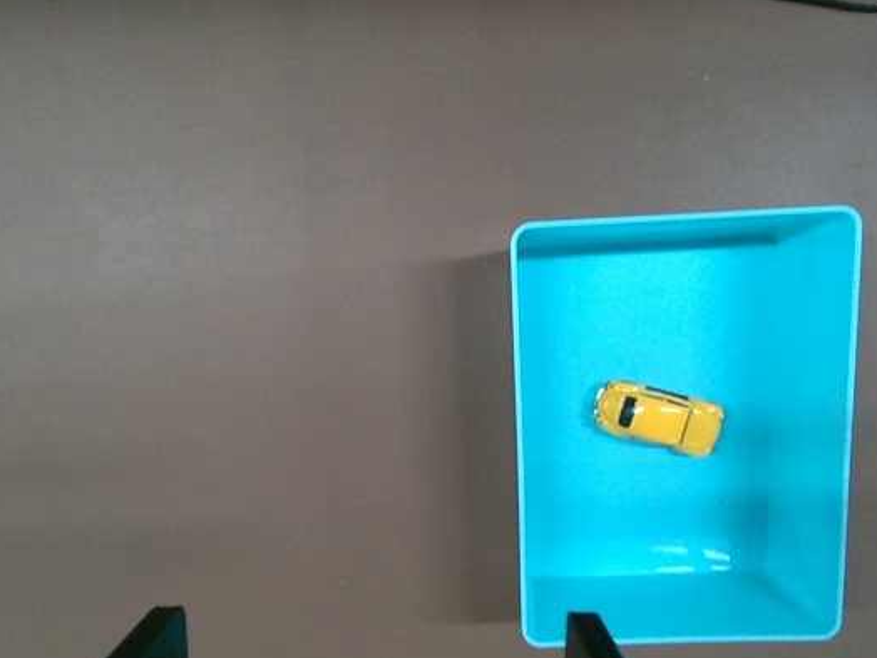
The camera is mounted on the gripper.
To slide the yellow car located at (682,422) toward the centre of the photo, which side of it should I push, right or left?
right

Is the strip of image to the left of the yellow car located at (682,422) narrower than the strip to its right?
no

